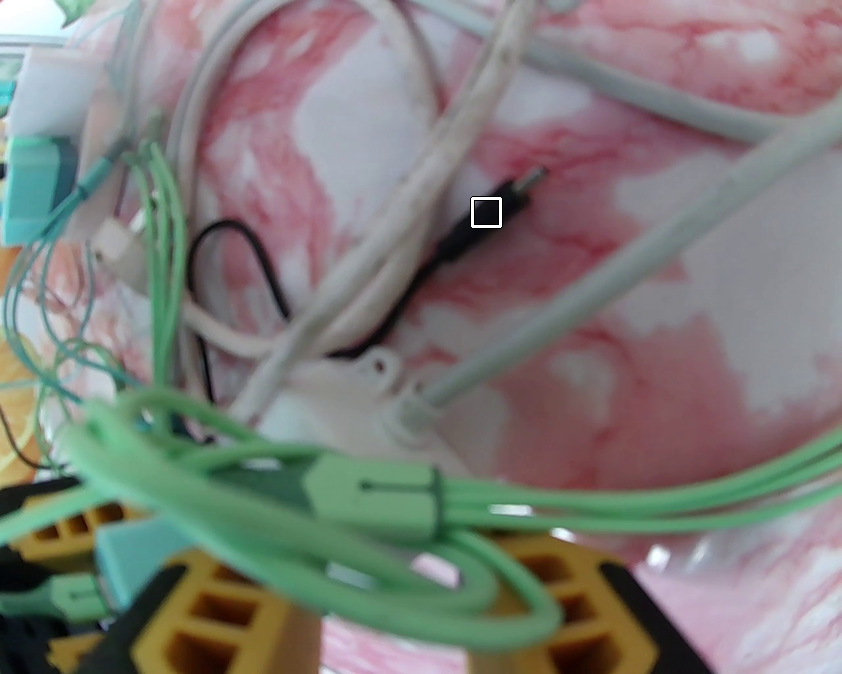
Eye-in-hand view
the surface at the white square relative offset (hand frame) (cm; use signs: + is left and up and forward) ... [-1.7, 6.4, 3.1]
